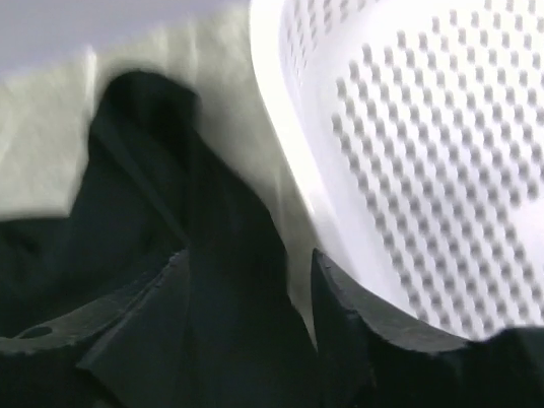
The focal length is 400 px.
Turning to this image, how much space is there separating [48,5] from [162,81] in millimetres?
68

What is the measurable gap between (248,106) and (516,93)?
0.491 ft

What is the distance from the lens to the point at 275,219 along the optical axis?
23.1 cm

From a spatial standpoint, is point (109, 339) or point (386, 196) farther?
point (386, 196)

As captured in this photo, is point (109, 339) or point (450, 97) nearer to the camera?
point (109, 339)

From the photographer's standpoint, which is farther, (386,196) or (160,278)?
(386,196)

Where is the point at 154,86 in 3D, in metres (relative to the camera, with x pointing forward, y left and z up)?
(0.211, 0.062, 0.062)

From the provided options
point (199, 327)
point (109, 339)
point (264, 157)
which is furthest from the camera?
point (264, 157)

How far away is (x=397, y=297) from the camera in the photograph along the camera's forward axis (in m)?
0.222

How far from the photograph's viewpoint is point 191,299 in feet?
0.681

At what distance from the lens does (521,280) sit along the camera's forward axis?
0.728 ft

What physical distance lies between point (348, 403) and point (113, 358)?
0.049 metres

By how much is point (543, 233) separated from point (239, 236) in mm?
169

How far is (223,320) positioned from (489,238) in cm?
15.3

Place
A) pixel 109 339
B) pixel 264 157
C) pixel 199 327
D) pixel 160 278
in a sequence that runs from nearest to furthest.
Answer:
1. pixel 109 339
2. pixel 160 278
3. pixel 199 327
4. pixel 264 157

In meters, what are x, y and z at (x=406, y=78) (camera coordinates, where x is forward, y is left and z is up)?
(0.224, -0.075, 0.070)

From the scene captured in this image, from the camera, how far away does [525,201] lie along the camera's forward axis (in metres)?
0.223

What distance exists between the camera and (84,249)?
0.215 m

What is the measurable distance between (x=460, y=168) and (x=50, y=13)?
23.7 centimetres

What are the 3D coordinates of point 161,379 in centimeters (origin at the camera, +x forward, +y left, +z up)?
(11.0, 3.1, -4.9)

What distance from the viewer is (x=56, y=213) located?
23.3 cm

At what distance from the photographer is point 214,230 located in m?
0.215

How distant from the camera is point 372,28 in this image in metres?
0.217
